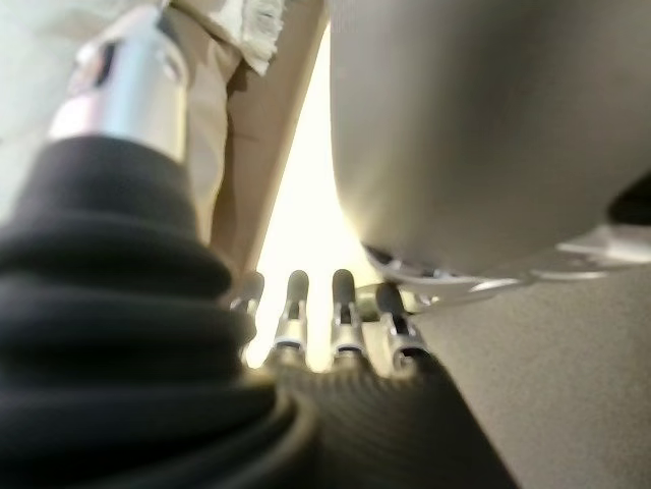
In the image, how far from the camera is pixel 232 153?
1.421 feet

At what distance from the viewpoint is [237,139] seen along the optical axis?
43.5 centimetres

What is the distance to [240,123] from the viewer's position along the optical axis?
0.44 m
